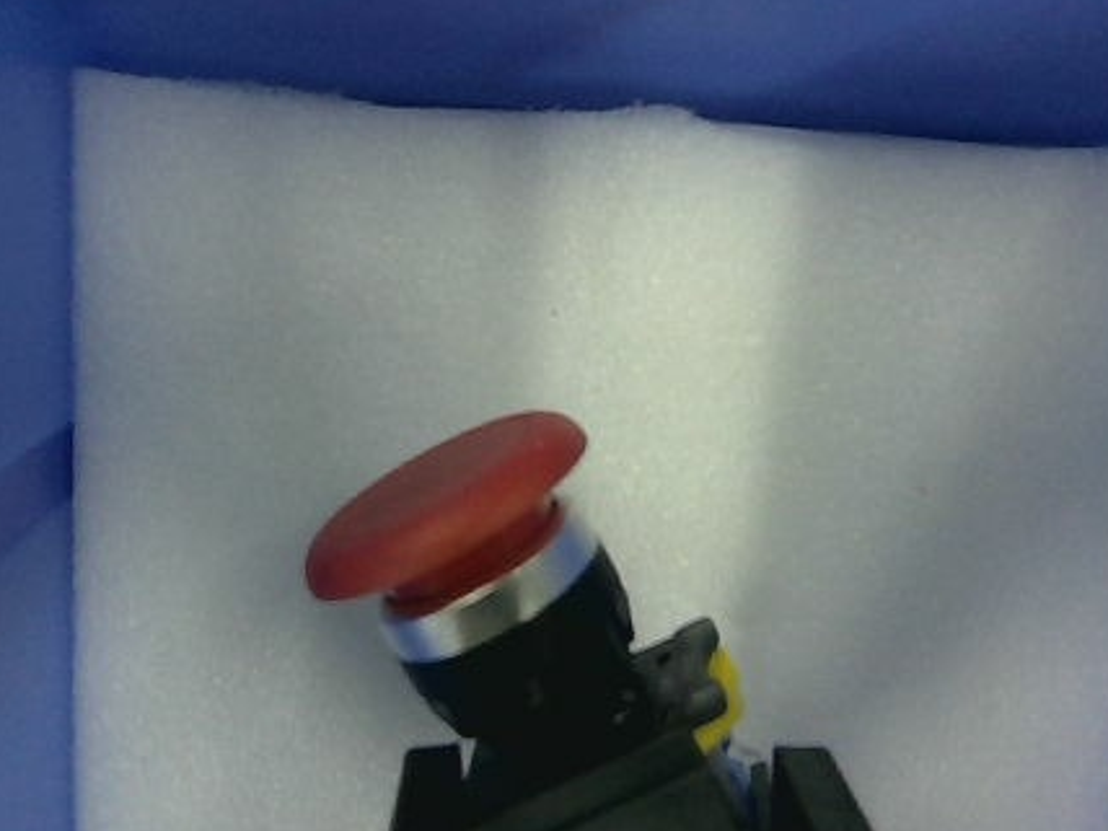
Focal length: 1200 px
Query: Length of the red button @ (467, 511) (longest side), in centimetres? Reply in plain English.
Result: Measured end to end, the red button @ (467, 511) is approximately 3.8cm.
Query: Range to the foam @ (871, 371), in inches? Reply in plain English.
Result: The camera is separated from the foam @ (871, 371) by 7.3in.
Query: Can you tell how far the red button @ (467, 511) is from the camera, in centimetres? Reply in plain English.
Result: From where the picture was taken, the red button @ (467, 511) is about 14.6cm away.
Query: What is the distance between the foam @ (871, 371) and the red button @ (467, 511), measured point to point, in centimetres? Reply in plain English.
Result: A string stretched from the foam @ (871, 371) to the red button @ (467, 511) would measure 7.4cm.
